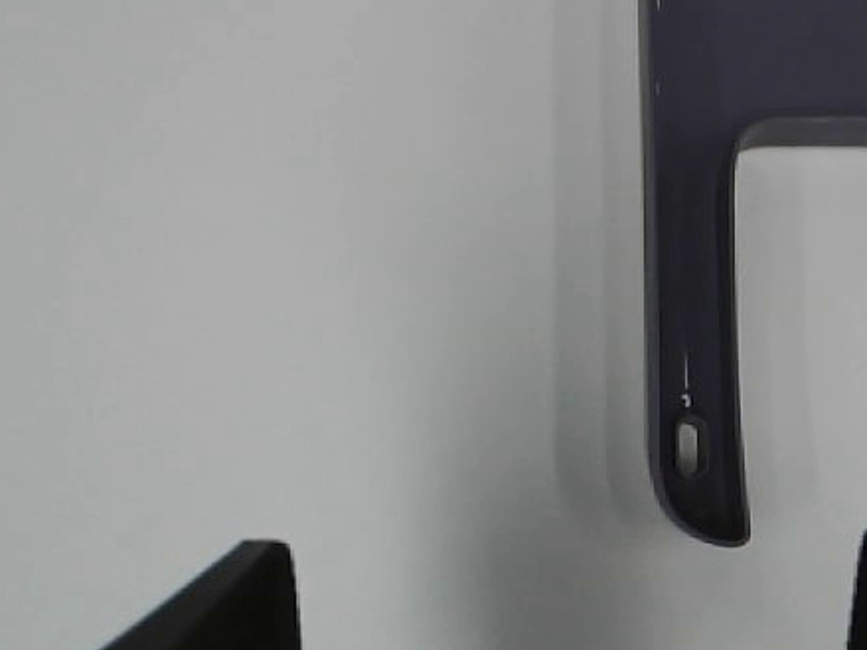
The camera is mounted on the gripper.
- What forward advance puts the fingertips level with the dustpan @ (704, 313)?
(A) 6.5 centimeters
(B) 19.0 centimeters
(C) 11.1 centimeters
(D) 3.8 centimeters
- (B)
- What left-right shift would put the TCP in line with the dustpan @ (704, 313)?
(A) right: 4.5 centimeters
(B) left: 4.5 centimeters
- (A)
